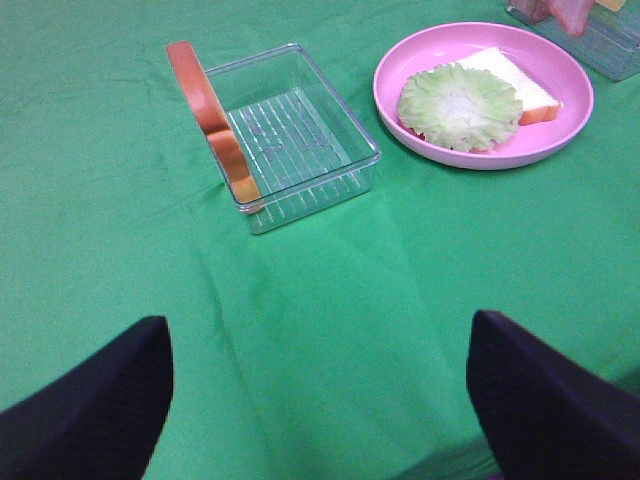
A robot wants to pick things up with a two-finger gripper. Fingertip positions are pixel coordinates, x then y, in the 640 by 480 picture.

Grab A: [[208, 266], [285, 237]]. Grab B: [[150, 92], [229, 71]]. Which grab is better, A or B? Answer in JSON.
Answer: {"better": "B", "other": "misses"}

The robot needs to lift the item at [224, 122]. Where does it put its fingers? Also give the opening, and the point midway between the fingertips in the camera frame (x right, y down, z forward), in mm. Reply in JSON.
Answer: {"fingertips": [[319, 129], [362, 117]], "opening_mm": 45, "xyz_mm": [22, -94, 487]}

